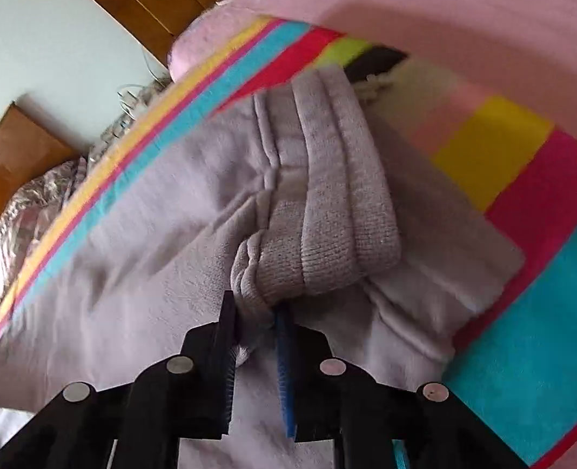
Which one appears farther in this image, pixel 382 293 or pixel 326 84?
pixel 326 84

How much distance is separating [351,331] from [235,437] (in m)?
0.080

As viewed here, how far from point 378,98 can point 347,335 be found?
0.167 meters

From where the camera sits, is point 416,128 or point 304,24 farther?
point 304,24

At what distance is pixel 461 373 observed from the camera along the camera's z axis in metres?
0.117

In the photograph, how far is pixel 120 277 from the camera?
0.241 m

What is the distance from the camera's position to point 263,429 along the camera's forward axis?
0.138 m

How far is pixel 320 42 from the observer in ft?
0.975

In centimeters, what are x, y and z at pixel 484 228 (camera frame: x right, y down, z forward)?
(8.5, -0.2, 12.5)

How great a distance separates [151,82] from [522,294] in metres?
1.669

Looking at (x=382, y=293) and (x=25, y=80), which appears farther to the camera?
(x=25, y=80)

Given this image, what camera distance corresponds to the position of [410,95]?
203 mm

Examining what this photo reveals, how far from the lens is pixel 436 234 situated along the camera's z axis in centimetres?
13.2

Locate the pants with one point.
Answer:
(143, 240)

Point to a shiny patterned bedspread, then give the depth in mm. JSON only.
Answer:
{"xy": [2, 235], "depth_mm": 1158}

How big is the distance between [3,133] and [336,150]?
1.759 metres

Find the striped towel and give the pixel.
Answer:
(576, 305)

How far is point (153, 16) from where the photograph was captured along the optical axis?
109.3cm

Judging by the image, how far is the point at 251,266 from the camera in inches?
4.89

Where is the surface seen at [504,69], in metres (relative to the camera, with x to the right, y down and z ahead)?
(0.236, -0.169, 0.268)
